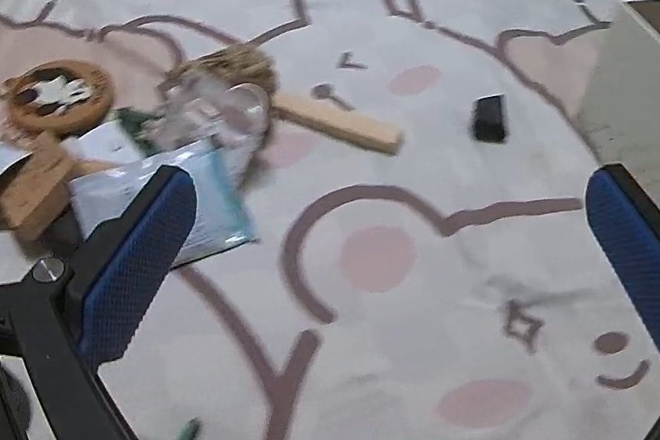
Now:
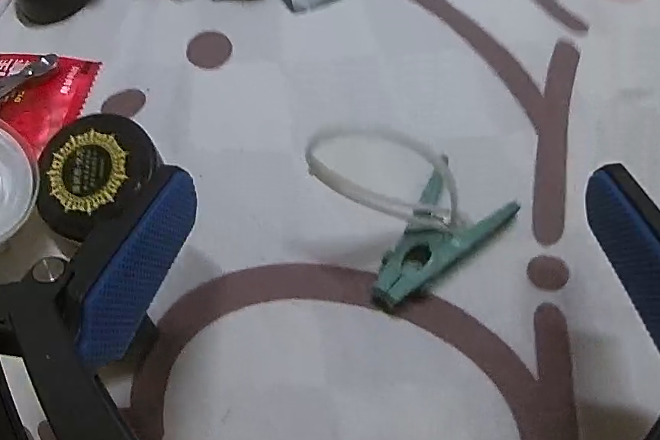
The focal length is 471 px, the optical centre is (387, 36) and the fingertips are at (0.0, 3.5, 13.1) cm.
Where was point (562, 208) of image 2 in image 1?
out of view
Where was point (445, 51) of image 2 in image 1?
[209, 335]
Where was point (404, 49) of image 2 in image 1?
[180, 331]
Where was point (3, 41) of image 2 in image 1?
out of view
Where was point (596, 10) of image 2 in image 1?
[347, 300]
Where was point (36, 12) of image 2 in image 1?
out of view
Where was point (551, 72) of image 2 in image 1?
[291, 360]
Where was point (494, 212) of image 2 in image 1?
out of view
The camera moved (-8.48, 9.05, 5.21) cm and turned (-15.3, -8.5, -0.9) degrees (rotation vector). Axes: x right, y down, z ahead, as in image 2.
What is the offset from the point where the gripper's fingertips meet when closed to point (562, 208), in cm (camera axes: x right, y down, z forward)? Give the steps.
Match in image 1: out of view, so can't triangulate
Estimated depth ≈ 14.3 cm
Right of the camera ≈ 5.9 cm
Down from the camera ≈ 5.8 cm
Offset = (right, down, depth) − fingertips = (5.9, 5.8, 14.3) − (0.0, 3.5, 13.1) = (5.9, 2.3, 1.2) cm
If I closed now, would that point be between the fingertips? no
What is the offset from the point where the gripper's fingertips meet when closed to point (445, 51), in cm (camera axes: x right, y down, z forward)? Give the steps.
Match in image 1: (209, 335)
Lens distortion: too large to triangulate
Estimated depth ≈ 18.8 cm
Right of the camera = (x − centre x) × depth ÷ focal length = (445 − 387) × 18.8 ÷ 471 = 2.3 cm
Down from the camera = (y − centre y) × depth ÷ focal length = (51 − 36) × 18.8 ÷ 471 = 0.6 cm
Offset = (right, down, depth) − fingertips = (2.3, 0.6, 18.8) − (0.0, 3.5, 13.1) = (2.3, -2.9, 5.7) cm
If I closed now, would that point be between the fingertips? no
